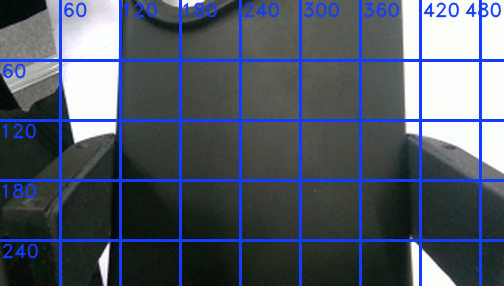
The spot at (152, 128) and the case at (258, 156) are 2.5 cm apart.
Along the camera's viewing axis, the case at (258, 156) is 8.1 cm out.
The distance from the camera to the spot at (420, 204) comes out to 8.5 cm.
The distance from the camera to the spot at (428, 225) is 8.3 cm.
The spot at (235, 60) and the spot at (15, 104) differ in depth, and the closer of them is the spot at (235, 60).
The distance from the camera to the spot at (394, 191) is 8.7 cm.
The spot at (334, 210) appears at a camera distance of 8.4 cm.
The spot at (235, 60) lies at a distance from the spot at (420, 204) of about 5.4 cm.
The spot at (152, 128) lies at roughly 8.1 cm from the camera.
